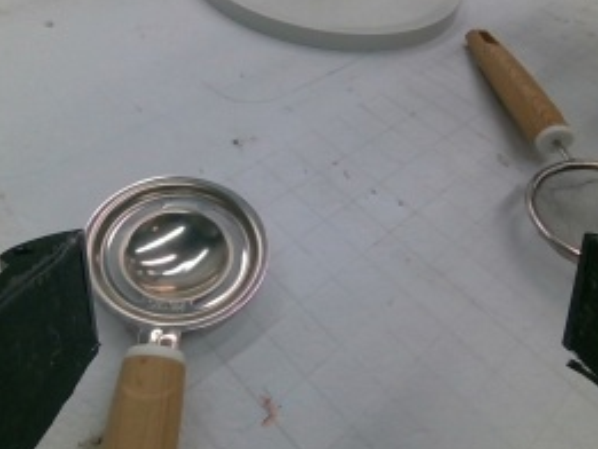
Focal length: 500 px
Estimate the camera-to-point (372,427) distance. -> ~7.0 inches
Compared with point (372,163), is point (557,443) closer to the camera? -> yes
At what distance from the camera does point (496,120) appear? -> ~11.9 inches
